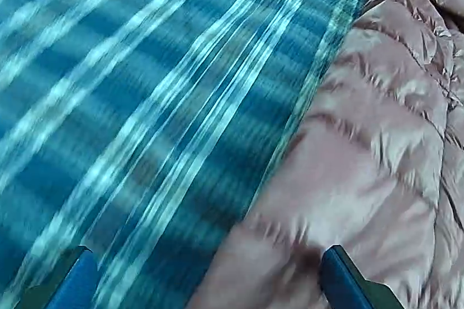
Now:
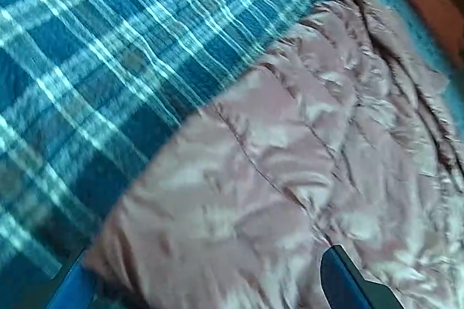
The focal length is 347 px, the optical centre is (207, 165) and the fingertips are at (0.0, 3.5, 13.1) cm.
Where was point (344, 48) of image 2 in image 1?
[415, 41]
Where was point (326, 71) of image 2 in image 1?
[401, 84]
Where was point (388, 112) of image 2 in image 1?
out of view
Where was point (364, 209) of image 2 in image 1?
out of view
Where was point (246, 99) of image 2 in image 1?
[295, 193]
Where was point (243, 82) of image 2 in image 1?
[289, 167]
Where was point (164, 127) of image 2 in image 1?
[196, 256]
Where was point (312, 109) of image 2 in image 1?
[394, 149]
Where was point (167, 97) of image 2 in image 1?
[198, 208]
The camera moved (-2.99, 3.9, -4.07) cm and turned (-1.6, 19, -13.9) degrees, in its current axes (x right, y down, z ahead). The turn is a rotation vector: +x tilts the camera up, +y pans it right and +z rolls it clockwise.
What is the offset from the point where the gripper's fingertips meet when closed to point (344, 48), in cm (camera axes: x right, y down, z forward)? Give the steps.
In image 1: (415, 41)
Lens distortion: too large to triangulate
Depth by eye ≈ 28.4 cm
Right of the camera ≈ 12.4 cm
Down from the camera ≈ -10.6 cm
From the fingertips = (right, down, depth) - fingertips = (12.4, -10.6, 28.4) - (0.0, 3.5, 13.1) = (12.4, -14.1, 15.3) cm
Between the fingers? no
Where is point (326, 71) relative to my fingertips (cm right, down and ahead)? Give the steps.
In image 1: (401, 84)
Lens distortion: too large to triangulate
Depth by eye ≈ 25.3 cm
Right of the camera ≈ 9.3 cm
Down from the camera ≈ -7.3 cm
From the fingertips = (right, down, depth) - fingertips = (9.3, -7.3, 25.3) - (0.0, 3.5, 13.1) = (9.3, -10.8, 12.2) cm
Between the fingers? no
